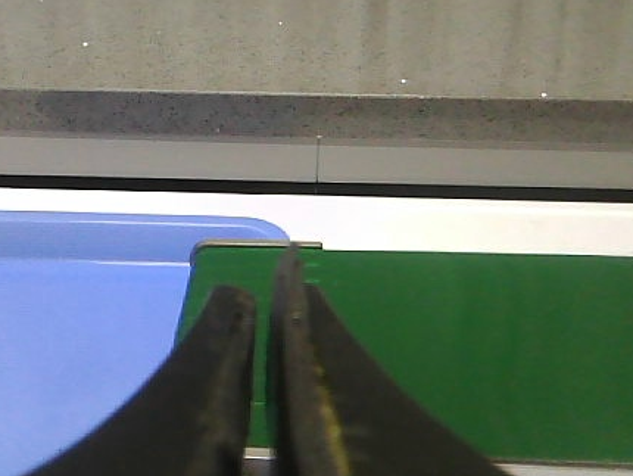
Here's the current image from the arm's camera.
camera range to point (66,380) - 17.0 inches
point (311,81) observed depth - 23.7 inches
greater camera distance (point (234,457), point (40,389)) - point (40,389)
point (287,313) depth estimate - 4.0 inches
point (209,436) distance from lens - 2.7 inches
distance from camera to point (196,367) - 3.3 inches
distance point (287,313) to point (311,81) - 20.5 inches
